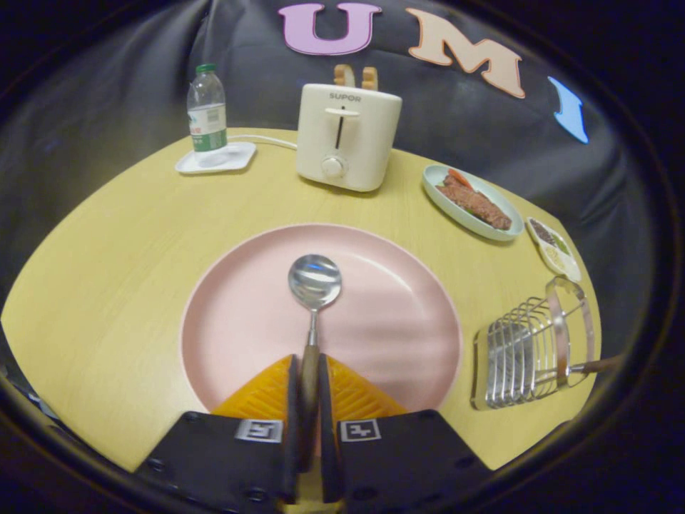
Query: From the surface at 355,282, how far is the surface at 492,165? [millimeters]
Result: about 640 mm
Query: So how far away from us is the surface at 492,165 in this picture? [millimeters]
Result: about 529 mm
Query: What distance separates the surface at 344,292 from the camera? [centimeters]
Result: about 19.4 cm
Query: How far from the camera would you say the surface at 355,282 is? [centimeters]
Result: about 20.3 cm
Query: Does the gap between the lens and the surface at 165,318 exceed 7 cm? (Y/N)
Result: Y
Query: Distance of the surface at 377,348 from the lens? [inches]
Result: about 6.5 in
